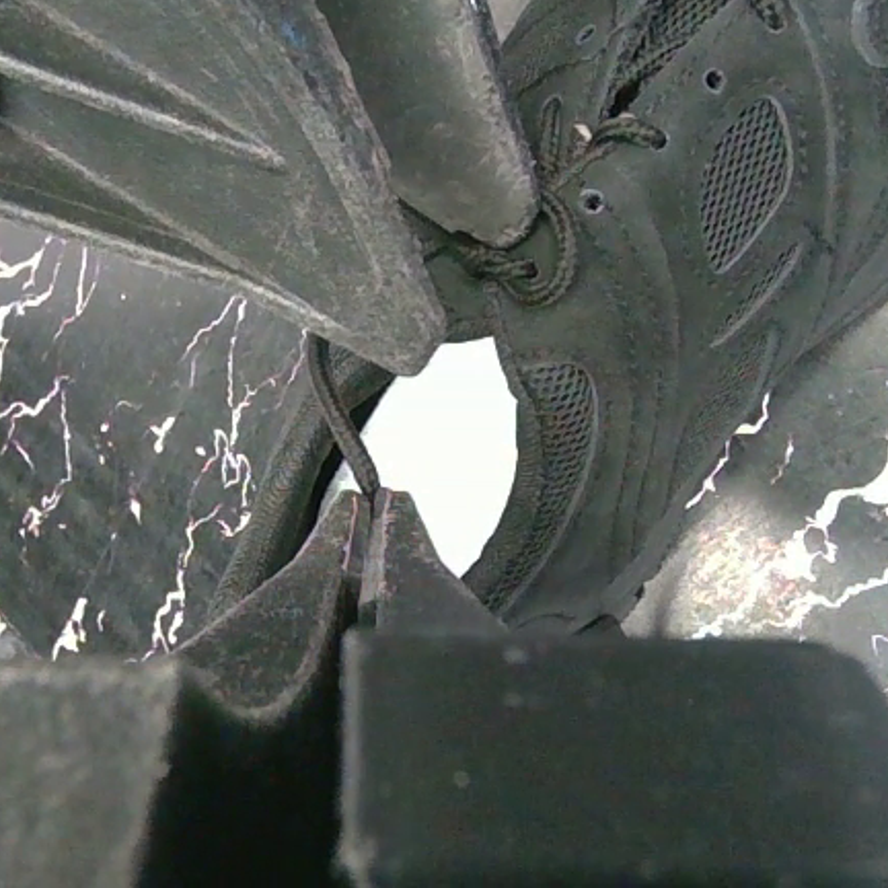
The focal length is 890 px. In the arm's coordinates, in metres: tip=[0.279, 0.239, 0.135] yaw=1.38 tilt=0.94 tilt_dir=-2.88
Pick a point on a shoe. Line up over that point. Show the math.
Shoe: pixel (784, 60)
Spot straight below the gripper: (602, 443)
Gap right in the image ≈ 0.057 m
Gap up in the image ≈ 0.077 m
Image right, in the arm's axes = (cos(yaw), sin(yaw)) = (cos(1.38), sin(1.38)) = (0.190, 0.982)
Image up, in the arm's axes = (-sin(yaw), cos(yaw)) = (-0.982, 0.190)
Move = gap right × image right + gap up × image up = 0.057 × (0.190, 0.982) + 0.077 × (-0.982, 0.190) = (-0.065, 0.071) m
New position = tip + move = (0.279, 0.239) + (-0.065, 0.071) = (0.214, 0.310) m
Distance to move = √((-0.065)² + 0.071²) = 0.096 m
Lined up already (within 0.02 m)? 0.096 ≥ 0.02, so no
